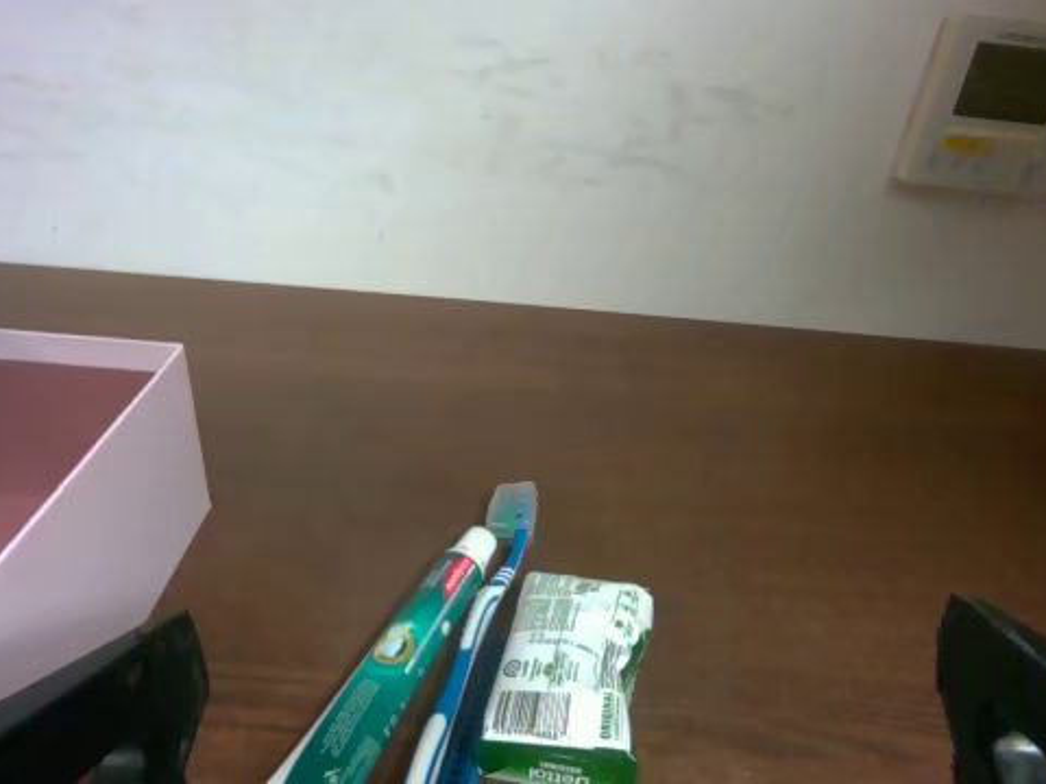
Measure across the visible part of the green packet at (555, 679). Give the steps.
Real size ≈ 4.9 cm
Edge pixels: (498, 674), (632, 687)
Size in pixels = √((632 − 498)² + (687 − 674)²) = 135 px
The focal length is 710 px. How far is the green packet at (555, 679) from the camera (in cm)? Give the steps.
Depth = focal length × real size ÷ size in pixels = 710 × 4.9 ÷ 135 = 25.8 cm
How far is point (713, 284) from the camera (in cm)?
62.8
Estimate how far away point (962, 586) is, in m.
0.372
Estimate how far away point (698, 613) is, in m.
0.334
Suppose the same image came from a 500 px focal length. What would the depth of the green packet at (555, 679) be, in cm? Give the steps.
Depth = focal length × real size ÷ size in pixels = 500 × 4.9 ÷ 135 = 18.1 cm
